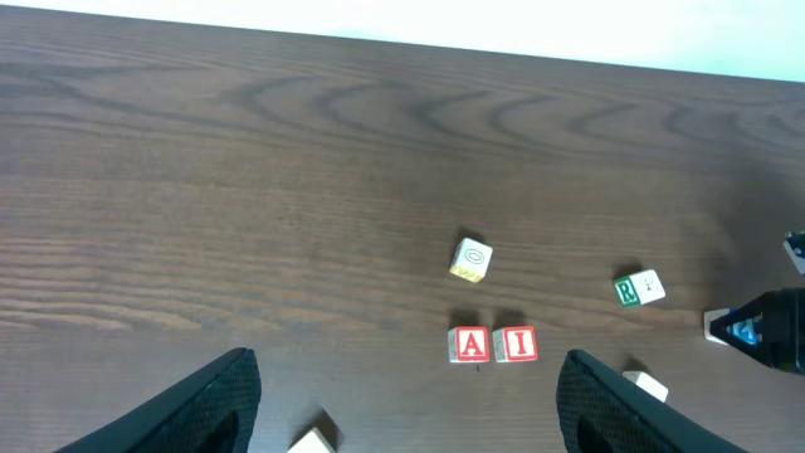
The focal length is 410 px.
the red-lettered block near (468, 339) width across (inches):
1.4
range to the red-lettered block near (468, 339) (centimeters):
36.6
